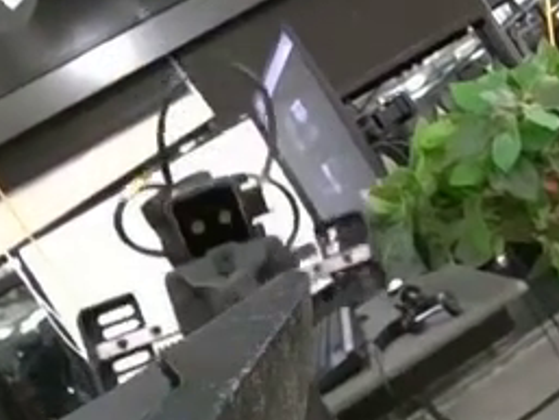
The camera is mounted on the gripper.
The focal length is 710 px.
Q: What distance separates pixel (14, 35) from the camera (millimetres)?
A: 3768mm
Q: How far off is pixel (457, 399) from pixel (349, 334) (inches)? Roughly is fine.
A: 97in
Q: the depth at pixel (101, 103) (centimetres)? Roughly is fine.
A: 375cm
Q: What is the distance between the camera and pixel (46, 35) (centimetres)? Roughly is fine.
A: 376cm
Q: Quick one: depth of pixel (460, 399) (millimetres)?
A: 3439mm
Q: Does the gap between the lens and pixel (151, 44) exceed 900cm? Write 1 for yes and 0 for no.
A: 0
